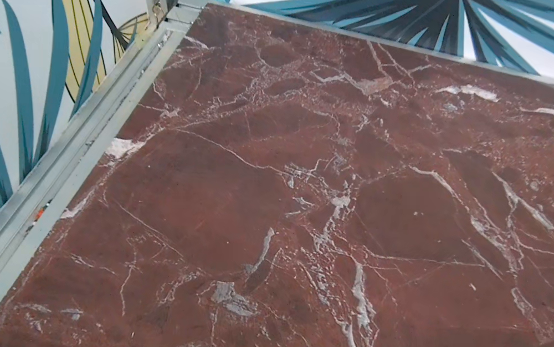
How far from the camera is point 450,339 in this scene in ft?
0.78

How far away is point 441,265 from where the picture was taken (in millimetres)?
268

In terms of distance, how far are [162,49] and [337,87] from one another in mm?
178

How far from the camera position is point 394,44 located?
16.12 inches

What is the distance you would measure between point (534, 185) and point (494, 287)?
101mm

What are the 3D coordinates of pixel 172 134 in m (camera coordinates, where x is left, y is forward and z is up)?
(0.091, 0.314, 0.030)

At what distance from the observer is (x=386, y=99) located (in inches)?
14.22

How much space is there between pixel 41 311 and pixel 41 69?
207 mm

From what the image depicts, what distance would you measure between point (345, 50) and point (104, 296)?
31.2cm

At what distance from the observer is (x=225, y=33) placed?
0.40 meters

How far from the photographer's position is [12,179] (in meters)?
0.32

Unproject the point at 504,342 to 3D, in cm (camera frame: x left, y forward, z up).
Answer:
(-14.2, 24.2, -10.0)

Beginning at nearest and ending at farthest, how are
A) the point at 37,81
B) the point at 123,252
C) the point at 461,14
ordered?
the point at 123,252
the point at 37,81
the point at 461,14

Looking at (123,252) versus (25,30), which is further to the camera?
(25,30)

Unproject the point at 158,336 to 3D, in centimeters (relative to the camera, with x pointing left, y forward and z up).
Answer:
(7.5, 22.0, -9.6)

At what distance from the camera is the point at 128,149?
0.30 m

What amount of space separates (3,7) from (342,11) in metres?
0.33

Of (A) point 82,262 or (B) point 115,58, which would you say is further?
(B) point 115,58

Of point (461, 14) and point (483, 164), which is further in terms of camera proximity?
point (461, 14)

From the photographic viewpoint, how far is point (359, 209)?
28.9 cm

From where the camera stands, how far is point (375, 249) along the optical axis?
0.886 ft

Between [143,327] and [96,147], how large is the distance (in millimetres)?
151

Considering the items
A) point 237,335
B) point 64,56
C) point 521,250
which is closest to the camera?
point 237,335
